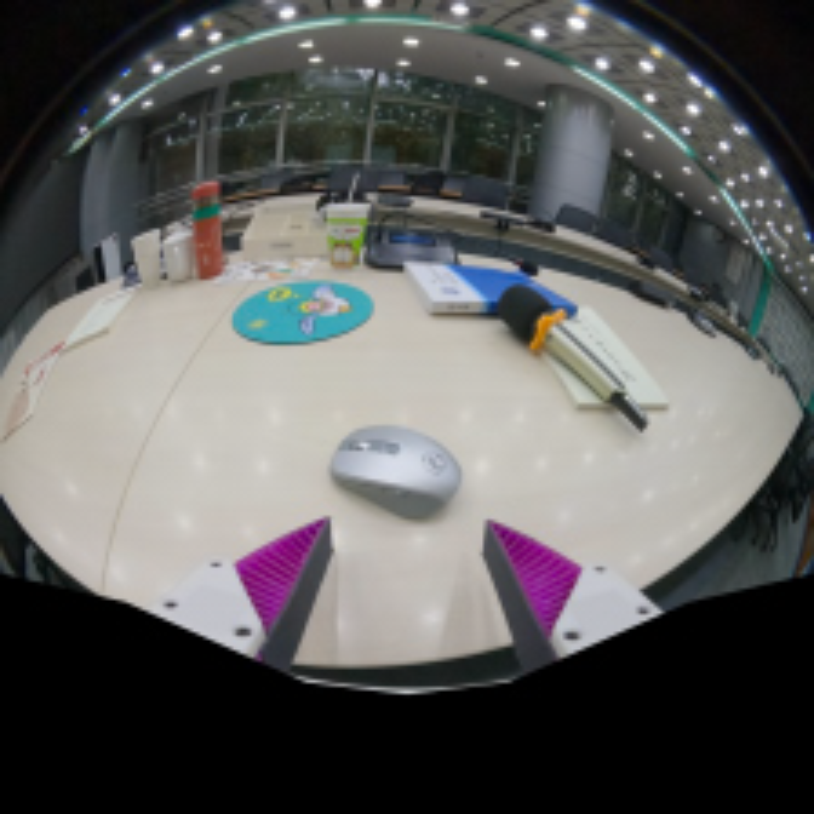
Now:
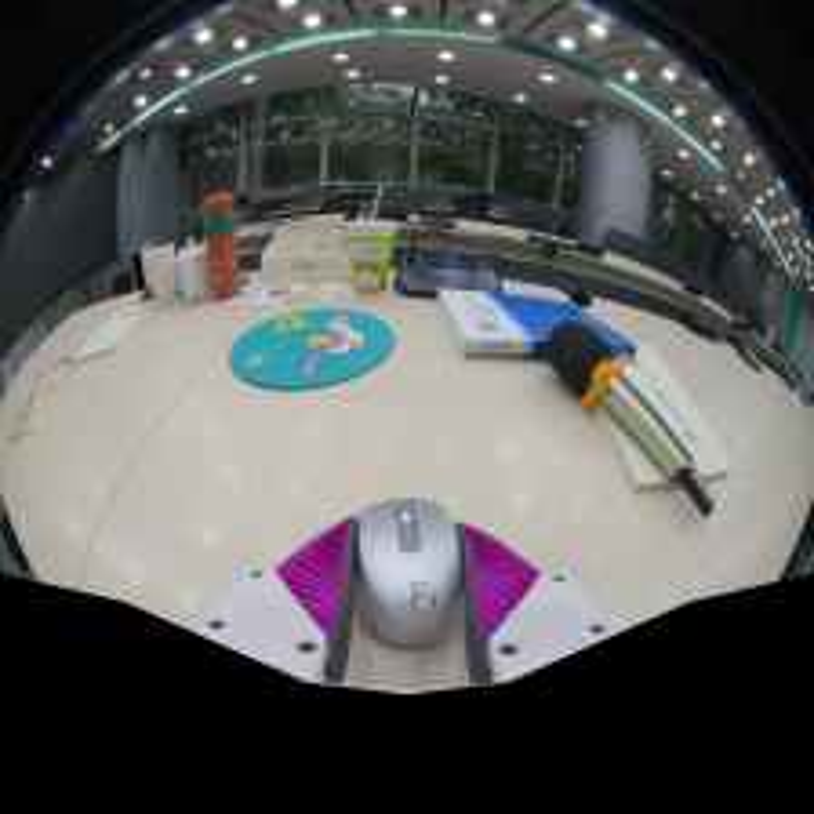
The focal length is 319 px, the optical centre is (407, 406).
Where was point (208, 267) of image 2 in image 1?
[195, 248]
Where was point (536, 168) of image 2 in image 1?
[492, 146]
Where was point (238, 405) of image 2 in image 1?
[252, 358]
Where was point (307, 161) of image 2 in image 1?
[261, 144]
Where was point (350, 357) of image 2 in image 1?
[339, 318]
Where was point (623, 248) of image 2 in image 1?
[576, 223]
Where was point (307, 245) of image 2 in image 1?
[283, 226]
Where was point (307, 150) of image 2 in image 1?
[262, 134]
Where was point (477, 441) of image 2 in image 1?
[449, 374]
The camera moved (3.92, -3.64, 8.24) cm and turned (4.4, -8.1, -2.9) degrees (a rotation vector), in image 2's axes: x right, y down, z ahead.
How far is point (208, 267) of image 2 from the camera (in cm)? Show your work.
Same point in image 1: (195, 248)
Lens distortion: too large to triangulate
Depth ≈ 50.0 cm
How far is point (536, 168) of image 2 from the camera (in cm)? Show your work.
Same point in image 1: (492, 146)
Lens distortion: too large to triangulate
Depth ≈ 392.6 cm
